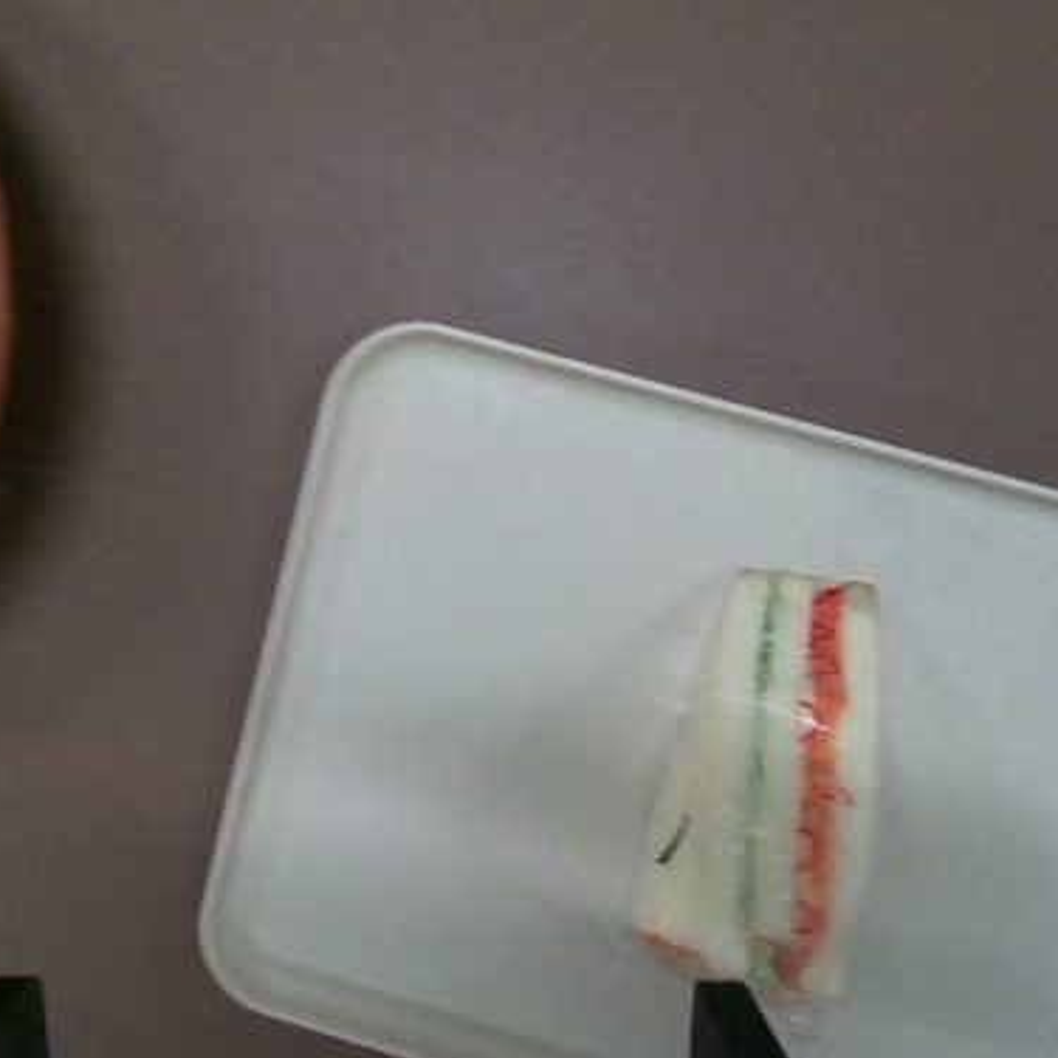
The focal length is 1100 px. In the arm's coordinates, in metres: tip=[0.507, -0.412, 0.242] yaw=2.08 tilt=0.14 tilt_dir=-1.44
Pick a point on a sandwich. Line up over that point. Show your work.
Sandwich: pixel (777, 785)
Spot straight below the gripper: (506, 710)
Offset right in the picture ≈ 0.093 m
Offset up in the picture ≈ -0.020 m
Picture right, in the arm's axes = (cos(yaw), sin(yaw)) = (cos(2.08), sin(2.08)) = (-0.487, 0.873)
Picture up, in the arm's axes = (-sin(yaw), cos(yaw)) = (-0.873, -0.487)
Move = offset right × picture right + offset up × picture up = 0.093 × (-0.487, 0.873) + (-0.020) × (-0.873, -0.487) = (-0.028, 0.091) m
Goal = tip + move = (0.507, -0.412) + (-0.028, 0.091) = (0.479, -0.321) m
Distance to move = √((-0.028)² + 0.091²) = 0.095 m
Lined up to begin with (within 0.02 m)? 0.095 ≥ 0.02, so no
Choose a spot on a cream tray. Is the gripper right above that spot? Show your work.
Cream tray: pixel (481, 661)
Spot straight below the gripper: (506, 710)
Offset right in the picture ≈ -0.009 m
Offset up in the picture ≈ 0.017 m
Picture right, in the arm's axes = (cos(yaw), sin(yaw)) = (cos(2.08), sin(2.08)) = (-0.487, 0.873)
Picture up, in the arm's axes = (-sin(yaw), cos(yaw)) = (-0.873, -0.487)
Move = offset right × picture right + offset up × picture up = -0.009 × (-0.487, 0.873) + 0.017 × (-0.873, -0.487) = (-0.010, -0.016) m
Goal = tip + move = (0.507, -0.412) + (-0.010, -0.016) = (0.497, -0.428) m
Distance to move = √((-0.010)² + (-0.016)²) = 0.019 m
Lined up (within 0.02 m)? 0.019 < 0.02, so yes
